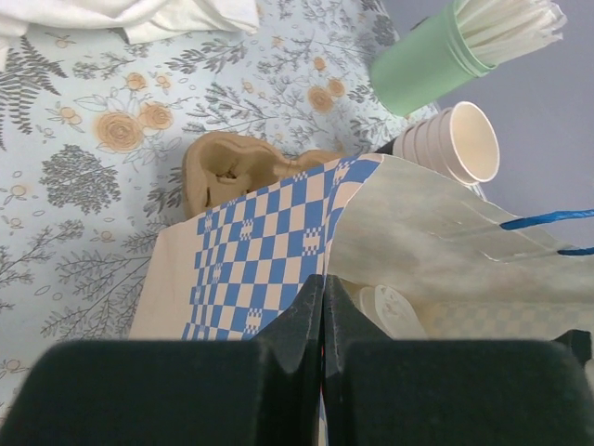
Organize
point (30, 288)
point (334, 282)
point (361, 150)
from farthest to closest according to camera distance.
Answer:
point (361, 150)
point (30, 288)
point (334, 282)

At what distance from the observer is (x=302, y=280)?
0.525 feet

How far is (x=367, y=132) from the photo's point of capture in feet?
1.902

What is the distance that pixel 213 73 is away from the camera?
0.462 metres

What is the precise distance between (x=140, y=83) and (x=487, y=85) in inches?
22.70

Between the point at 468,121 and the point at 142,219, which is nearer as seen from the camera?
the point at 142,219

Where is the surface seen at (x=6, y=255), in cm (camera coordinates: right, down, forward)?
(-22.5, 2.6, 32.8)

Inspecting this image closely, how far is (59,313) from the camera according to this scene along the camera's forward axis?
1.108 feet

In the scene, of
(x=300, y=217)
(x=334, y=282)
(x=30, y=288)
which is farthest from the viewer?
(x=30, y=288)

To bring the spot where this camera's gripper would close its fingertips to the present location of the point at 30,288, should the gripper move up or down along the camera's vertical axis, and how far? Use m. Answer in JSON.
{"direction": "down", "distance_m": 0.032}

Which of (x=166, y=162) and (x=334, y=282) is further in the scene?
(x=166, y=162)

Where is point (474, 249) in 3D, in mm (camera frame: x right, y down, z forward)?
(138, 20, 297)

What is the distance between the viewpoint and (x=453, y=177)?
1.334 ft

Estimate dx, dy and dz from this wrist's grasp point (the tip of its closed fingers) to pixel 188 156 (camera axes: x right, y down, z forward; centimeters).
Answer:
(-10.7, -8.0, 21.8)

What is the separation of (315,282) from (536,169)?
0.728 m

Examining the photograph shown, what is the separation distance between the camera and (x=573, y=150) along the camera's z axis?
645mm

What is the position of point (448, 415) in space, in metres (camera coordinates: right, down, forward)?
(0.011, 0.015, 0.029)

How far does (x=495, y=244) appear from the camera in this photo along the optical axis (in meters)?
0.284

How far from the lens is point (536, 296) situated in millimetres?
326

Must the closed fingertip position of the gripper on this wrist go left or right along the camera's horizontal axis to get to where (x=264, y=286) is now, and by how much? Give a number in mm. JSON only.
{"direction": "left", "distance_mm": 25}

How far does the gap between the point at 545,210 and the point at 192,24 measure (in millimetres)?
683

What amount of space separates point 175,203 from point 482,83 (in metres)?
0.583

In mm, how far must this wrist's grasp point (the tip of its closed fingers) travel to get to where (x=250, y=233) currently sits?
69

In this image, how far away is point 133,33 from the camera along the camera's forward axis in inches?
16.13

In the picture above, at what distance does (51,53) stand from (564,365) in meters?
0.453

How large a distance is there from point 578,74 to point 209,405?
75.6 cm

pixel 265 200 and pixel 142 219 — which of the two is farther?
pixel 142 219
